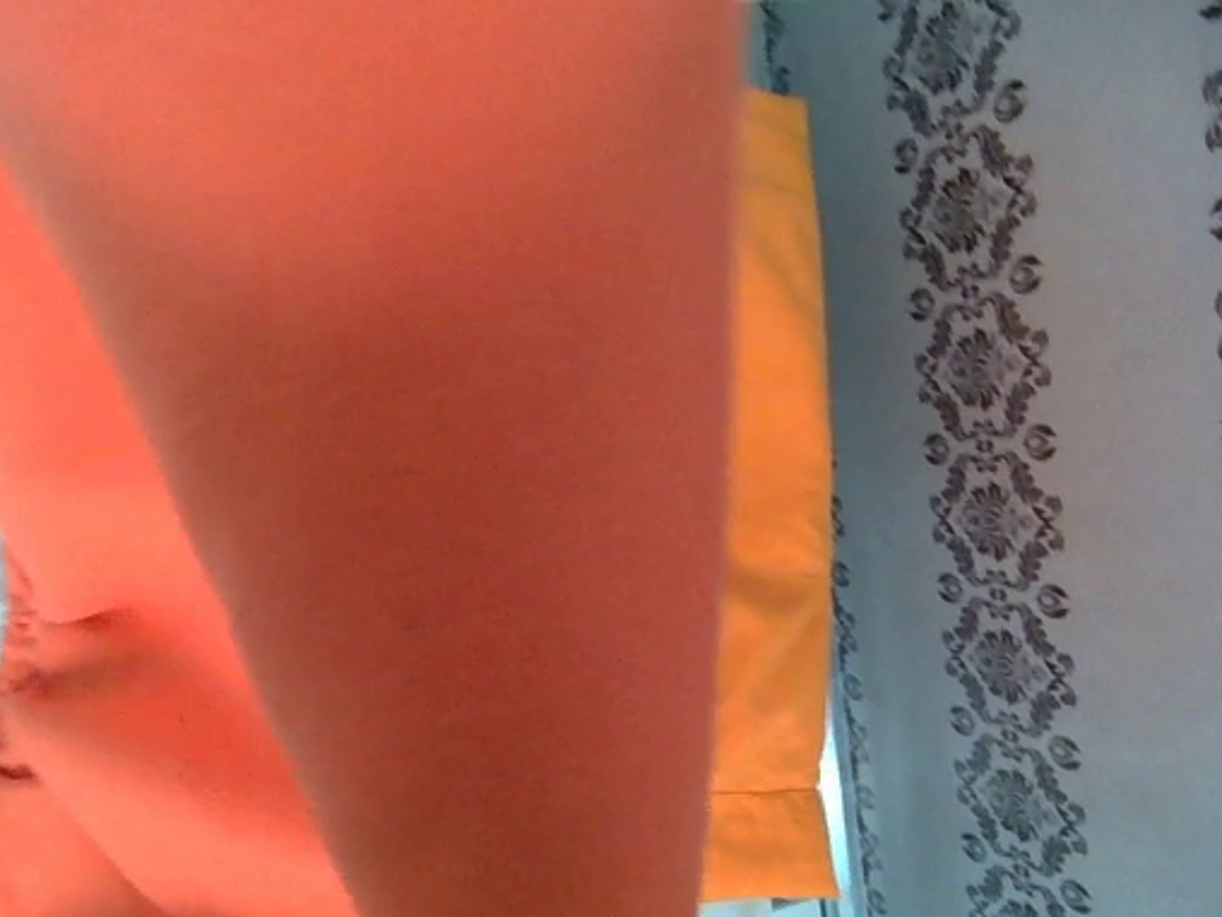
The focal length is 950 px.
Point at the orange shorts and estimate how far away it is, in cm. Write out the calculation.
Position in the image: (778, 480)
Edges: (769, 92), (769, 896)
Size in pixels = 896 - 92 = 804 px
Real size ≈ 30.2 cm
Depth = focal length * real size / size in pixels = 950 * 30.2 / 804 = 35.7 cm
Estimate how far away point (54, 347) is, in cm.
19.2
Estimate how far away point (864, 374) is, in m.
0.426
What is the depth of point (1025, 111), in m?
0.316
